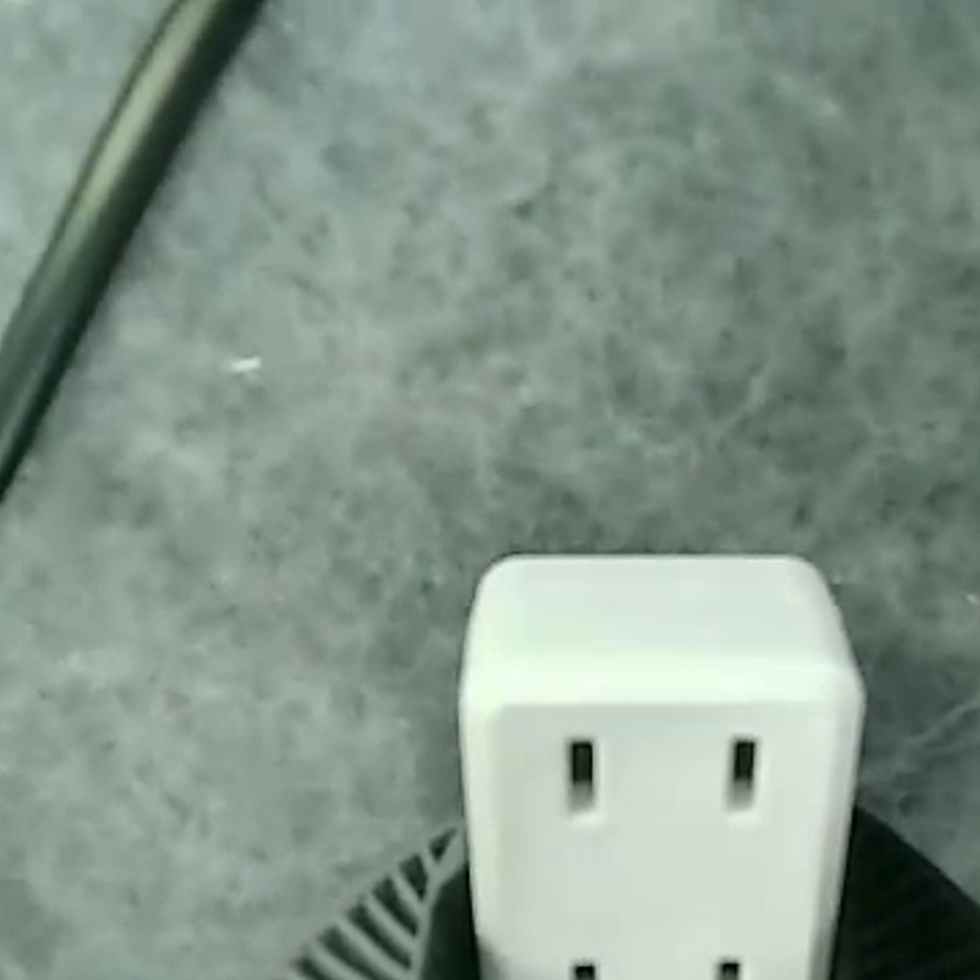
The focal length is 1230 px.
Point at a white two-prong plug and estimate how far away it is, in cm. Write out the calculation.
Location: (661, 711)
Opposite edges: (470, 840), (844, 840)
Apparent span = 844 - 470 = 374 px
Actual span ~ 2.9 cm
Distance from the camera = focal length * actual span / apparent span = 1230 * 2.9 / 374 = 9.5 cm
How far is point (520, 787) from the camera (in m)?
0.09
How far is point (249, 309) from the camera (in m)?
0.10
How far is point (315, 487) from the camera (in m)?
0.10
